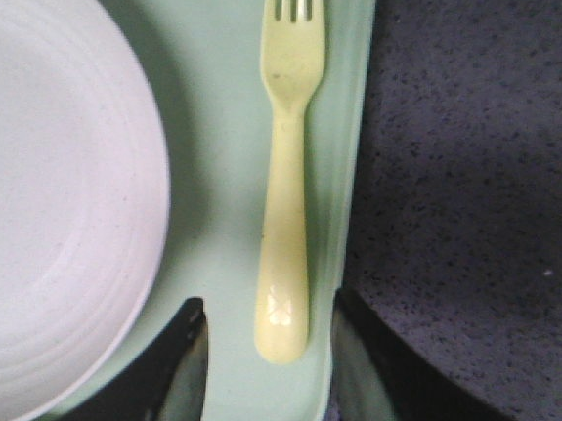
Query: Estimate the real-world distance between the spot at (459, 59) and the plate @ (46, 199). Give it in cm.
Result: 17.5
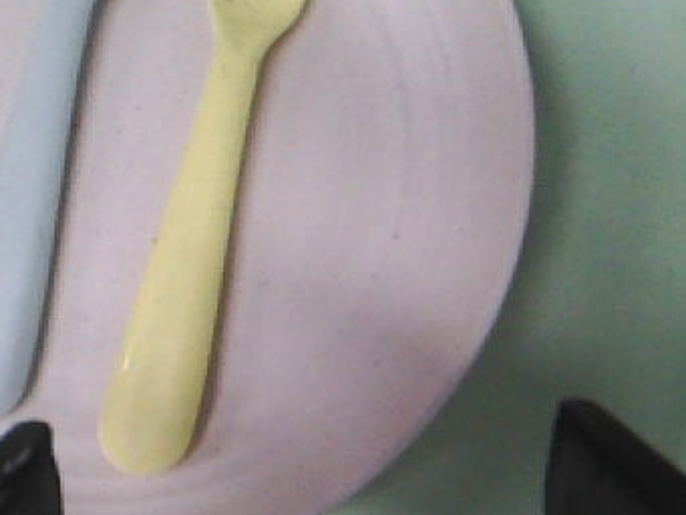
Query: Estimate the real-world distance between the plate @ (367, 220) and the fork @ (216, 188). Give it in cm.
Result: 3.9
